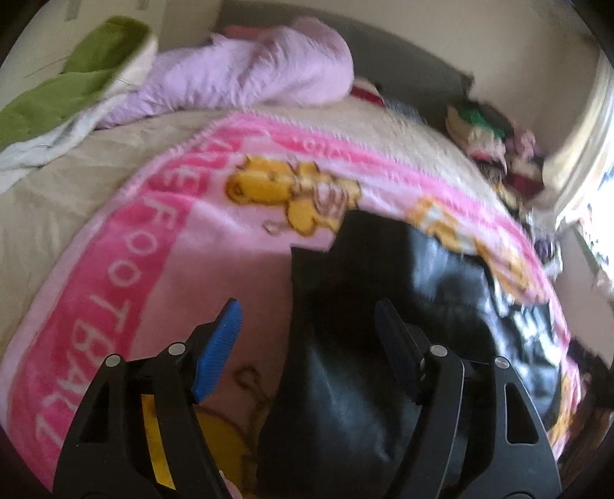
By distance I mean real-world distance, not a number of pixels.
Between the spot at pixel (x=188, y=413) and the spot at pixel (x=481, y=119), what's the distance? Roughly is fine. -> Looks like 73 inches.
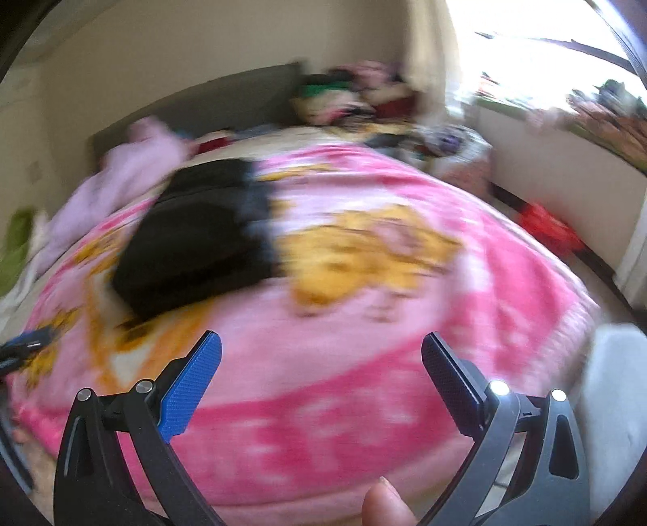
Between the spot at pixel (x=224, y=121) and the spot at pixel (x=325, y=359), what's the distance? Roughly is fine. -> Looks like 84 inches.
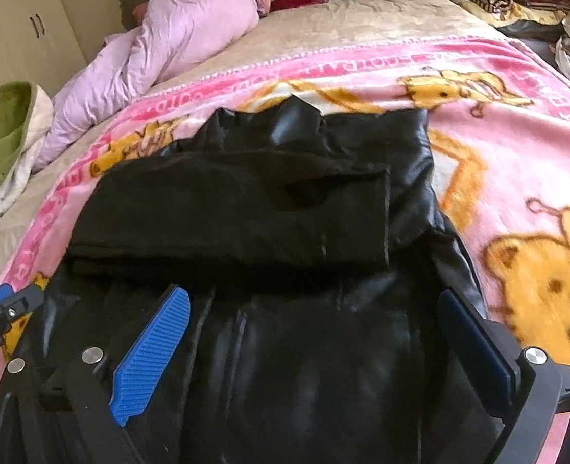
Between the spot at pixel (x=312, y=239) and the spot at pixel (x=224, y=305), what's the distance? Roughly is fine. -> Looks like 4 inches.
